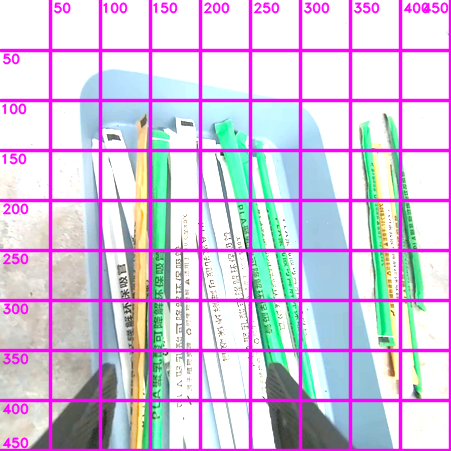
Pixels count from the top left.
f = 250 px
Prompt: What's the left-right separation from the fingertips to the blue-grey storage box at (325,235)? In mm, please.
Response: right by 106

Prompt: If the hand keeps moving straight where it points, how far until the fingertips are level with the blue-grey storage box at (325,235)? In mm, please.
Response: 118

